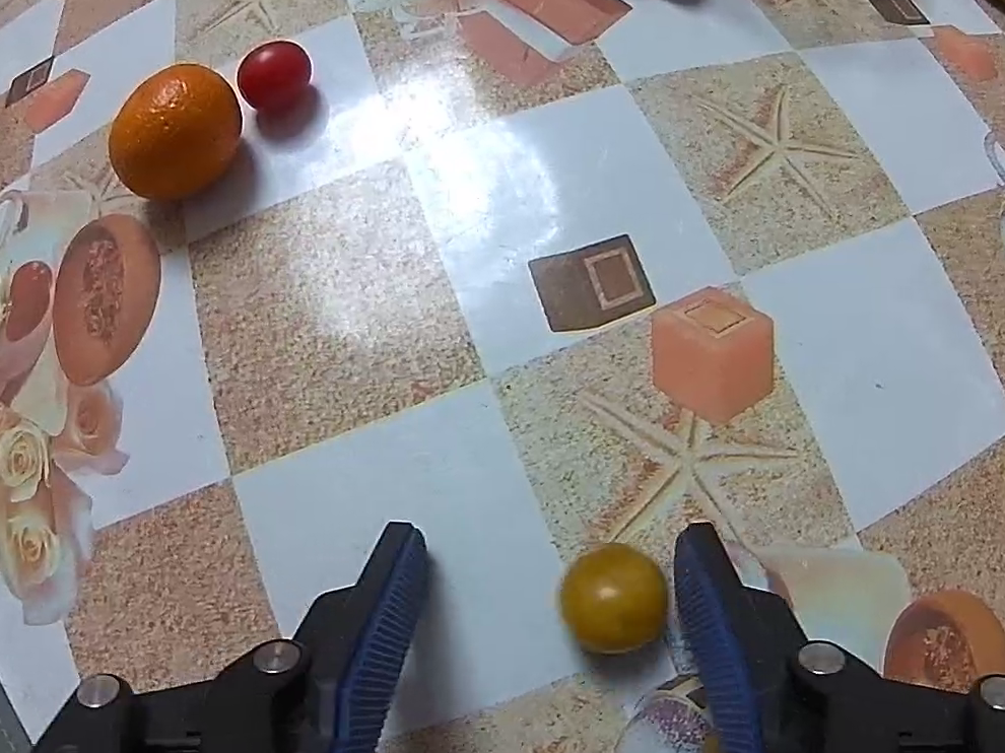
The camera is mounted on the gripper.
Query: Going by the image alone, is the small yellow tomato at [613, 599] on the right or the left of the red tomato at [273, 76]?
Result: right
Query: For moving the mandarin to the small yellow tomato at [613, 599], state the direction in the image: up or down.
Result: down
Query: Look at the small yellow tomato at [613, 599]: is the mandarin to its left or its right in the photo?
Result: left
